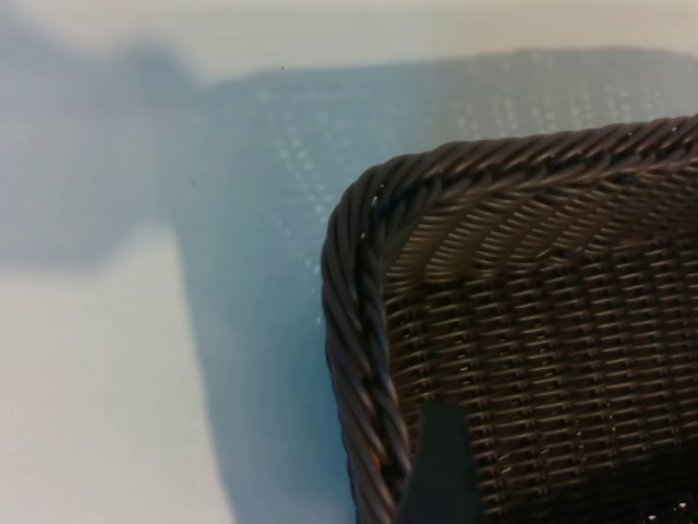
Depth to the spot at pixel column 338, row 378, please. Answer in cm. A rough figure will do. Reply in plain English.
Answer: Estimated at 10 cm.
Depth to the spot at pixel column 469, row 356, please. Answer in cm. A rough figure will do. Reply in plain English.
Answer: Estimated at 14 cm.
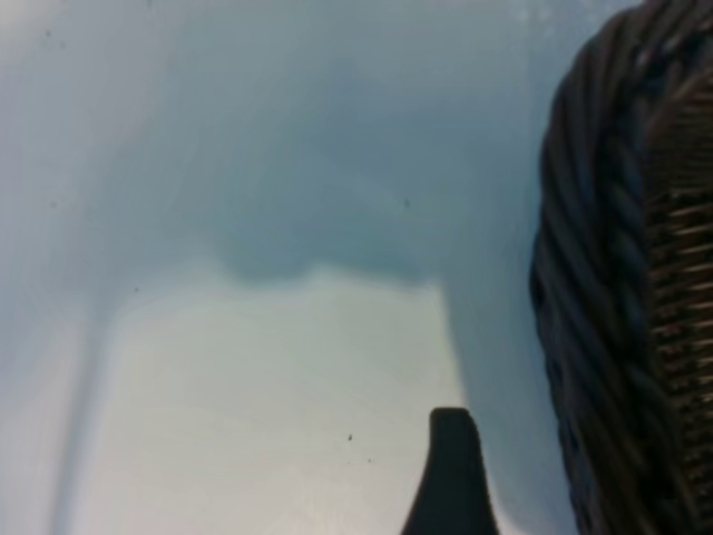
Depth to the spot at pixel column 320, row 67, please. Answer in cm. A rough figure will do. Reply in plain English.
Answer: Estimated at 16 cm.
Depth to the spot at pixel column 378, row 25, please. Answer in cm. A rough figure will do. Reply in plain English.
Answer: Estimated at 16 cm.
